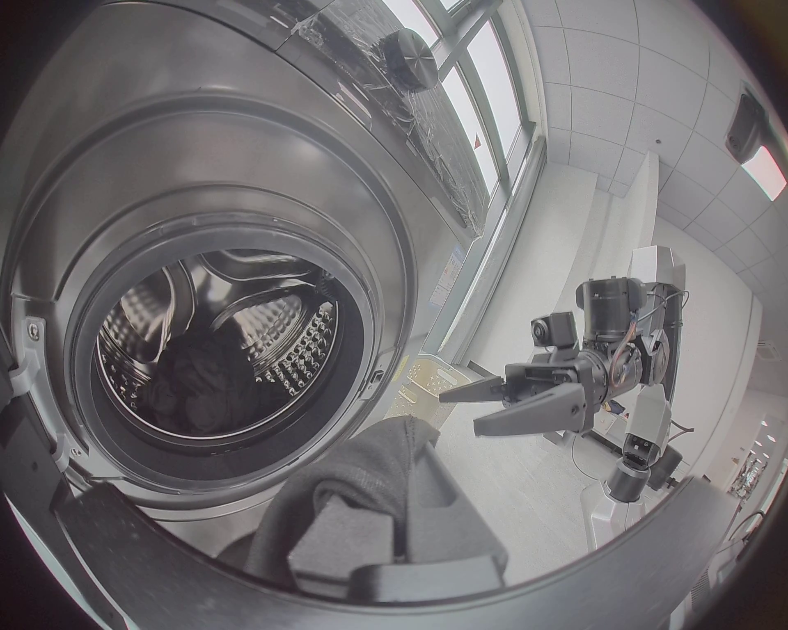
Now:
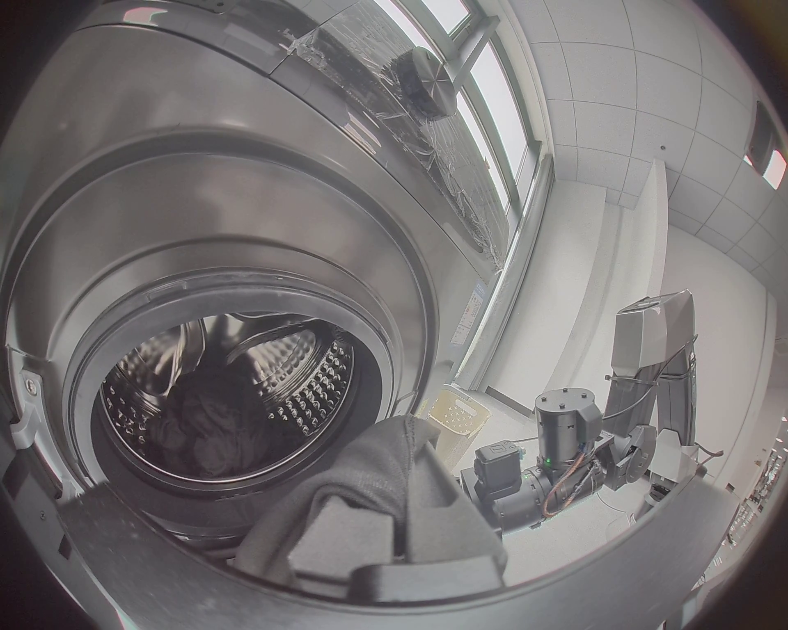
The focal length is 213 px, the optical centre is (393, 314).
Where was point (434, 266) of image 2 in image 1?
[412, 224]
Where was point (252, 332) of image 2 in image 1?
[240, 295]
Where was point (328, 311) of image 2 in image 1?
[316, 254]
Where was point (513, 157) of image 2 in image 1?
[505, 136]
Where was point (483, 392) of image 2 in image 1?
[465, 366]
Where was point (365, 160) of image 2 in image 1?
[352, 124]
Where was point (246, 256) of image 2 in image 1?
[247, 200]
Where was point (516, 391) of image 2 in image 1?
[497, 365]
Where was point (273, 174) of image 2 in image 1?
[274, 132]
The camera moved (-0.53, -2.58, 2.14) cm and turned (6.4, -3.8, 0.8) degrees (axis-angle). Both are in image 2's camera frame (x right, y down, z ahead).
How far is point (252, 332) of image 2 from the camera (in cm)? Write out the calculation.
In image 1: (240, 295)
Lens distortion: too large to triangulate
Depth ~ 36.4 cm
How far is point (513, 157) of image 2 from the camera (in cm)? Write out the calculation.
In image 1: (505, 136)
Lens distortion: too large to triangulate
Depth ~ 150.8 cm
